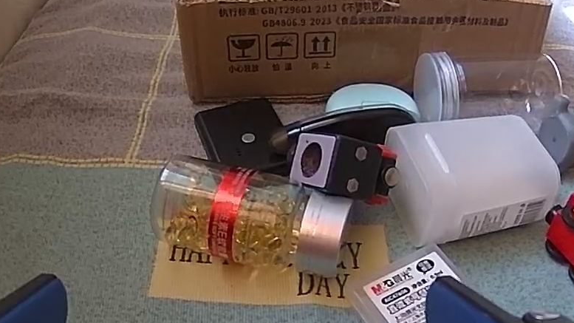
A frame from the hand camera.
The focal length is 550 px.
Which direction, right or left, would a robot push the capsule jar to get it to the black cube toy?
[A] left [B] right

B

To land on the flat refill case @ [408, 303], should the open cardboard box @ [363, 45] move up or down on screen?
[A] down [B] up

A

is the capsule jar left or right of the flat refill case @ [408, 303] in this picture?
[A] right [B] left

B

